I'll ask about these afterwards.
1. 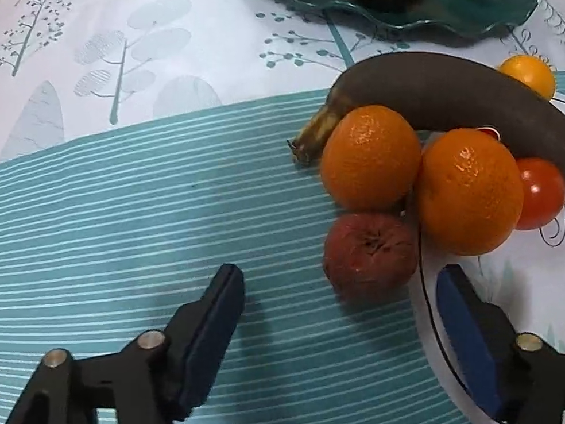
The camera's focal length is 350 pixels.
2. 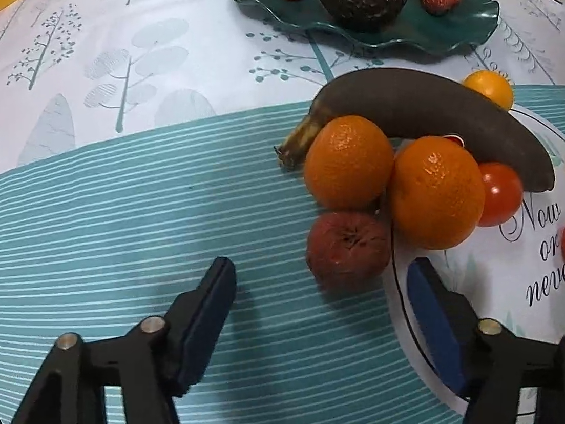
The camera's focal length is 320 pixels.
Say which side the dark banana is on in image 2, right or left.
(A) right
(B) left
A
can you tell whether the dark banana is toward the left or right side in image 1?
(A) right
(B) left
A
